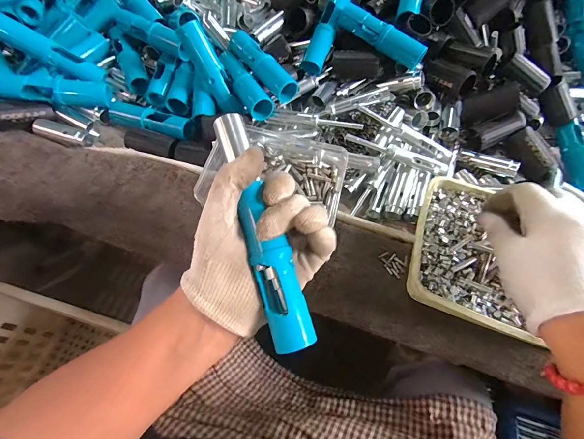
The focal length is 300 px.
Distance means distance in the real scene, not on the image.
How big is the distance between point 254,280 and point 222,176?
0.075 m

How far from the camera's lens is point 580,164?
406 millimetres

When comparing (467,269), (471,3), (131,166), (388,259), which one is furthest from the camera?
(471,3)

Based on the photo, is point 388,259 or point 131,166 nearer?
point 388,259

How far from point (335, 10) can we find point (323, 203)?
0.912ft

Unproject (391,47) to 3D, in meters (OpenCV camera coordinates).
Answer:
(0.128, -0.221, 0.392)

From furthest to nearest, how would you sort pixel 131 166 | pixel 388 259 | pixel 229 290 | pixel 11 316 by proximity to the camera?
pixel 11 316 > pixel 131 166 > pixel 388 259 > pixel 229 290

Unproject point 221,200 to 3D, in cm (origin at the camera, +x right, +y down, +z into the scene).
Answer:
(-4.7, -1.3, 20.5)

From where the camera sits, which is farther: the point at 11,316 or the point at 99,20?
the point at 11,316

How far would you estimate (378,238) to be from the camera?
13.54 inches

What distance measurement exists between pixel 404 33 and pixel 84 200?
448 millimetres

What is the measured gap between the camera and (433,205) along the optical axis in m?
0.322

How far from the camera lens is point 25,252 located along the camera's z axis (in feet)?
3.168

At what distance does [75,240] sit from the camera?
1018mm

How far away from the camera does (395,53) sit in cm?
39.4

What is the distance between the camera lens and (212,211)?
207 millimetres

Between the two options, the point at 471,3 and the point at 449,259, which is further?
the point at 471,3

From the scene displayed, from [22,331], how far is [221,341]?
75.1 centimetres

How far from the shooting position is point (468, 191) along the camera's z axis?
0.330 m

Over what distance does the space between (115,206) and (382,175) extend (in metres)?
0.324

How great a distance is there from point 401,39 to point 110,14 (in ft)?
1.368

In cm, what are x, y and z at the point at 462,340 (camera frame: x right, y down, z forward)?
(17.6, 12.5, 31.3)

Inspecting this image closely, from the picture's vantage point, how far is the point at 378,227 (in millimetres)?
355
